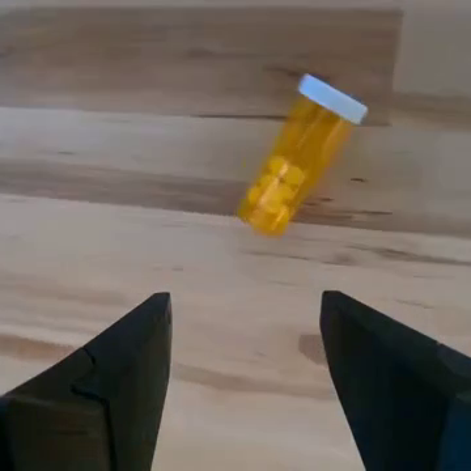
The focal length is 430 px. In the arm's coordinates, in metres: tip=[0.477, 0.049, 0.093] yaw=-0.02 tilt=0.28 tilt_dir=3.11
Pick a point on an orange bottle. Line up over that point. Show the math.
Orange bottle: pixel (300, 155)
Spot straight below the gripper: (289, 215)
Offset right in the image ≈ 0.002 m
Offset up in the image ≈ 0.025 m
Image right, in the arm's axes = (cos(yaw), sin(yaw)) = (cos(-0.02), sin(-0.02)) = (1.000, -0.020)
Image up, in the arm's axes = (-sin(yaw), cos(yaw)) = (0.020, 1.000)
Move = offset right × image right + offset up × image up = 0.002 × (1.000, -0.020) + 0.025 × (0.020, 1.000) = (0.003, 0.025) m
New position = tip + move = (0.477, 0.049) + (0.003, 0.025) = (0.480, 0.074) m
Distance to move = √(0.003² + 0.025²) = 0.025 m
Lined up to begin with (within 0.02 m)? 0.025 ≥ 0.02, so no
